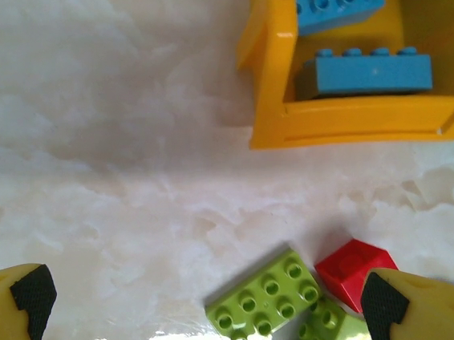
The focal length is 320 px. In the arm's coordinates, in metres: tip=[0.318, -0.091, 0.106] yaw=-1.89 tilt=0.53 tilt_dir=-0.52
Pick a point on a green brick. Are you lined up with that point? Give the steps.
Green brick: at (261, 301)
Going straight down, the gripper lands at: (187, 234)
Error right in the picture ≈ 0.043 m
Error up in the picture ≈ -0.036 m
Picture right, in the arm's axes = (cos(yaw), sin(yaw)) = (cos(-1.89), sin(-1.89)) = (-0.314, -0.949)
Picture up, in the arm's axes = (-sin(yaw), cos(yaw)) = (0.949, -0.314)
Move = error right * picture right + error up * picture up = 0.043 * (-0.314, -0.949) + (-0.036) * (0.949, -0.314) = (-0.048, -0.030) m
Target = tip + move = (0.318, -0.091) + (-0.048, -0.030) = (0.270, -0.121) m
Length of the move = sqrt((-0.048)^2 + (-0.030)^2) = 0.057 m
Lined up (within 0.02 m)? 0.057 >= 0.02, so no
